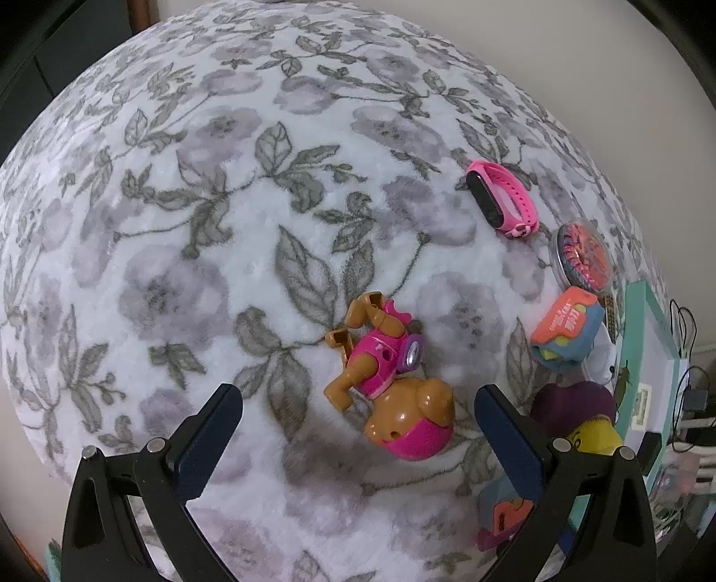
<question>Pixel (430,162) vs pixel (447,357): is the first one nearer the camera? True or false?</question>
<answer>False</answer>
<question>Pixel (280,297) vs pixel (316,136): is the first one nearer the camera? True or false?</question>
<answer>True</answer>
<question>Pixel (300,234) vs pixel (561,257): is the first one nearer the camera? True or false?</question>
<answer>True</answer>
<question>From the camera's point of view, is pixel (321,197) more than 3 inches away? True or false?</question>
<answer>True</answer>
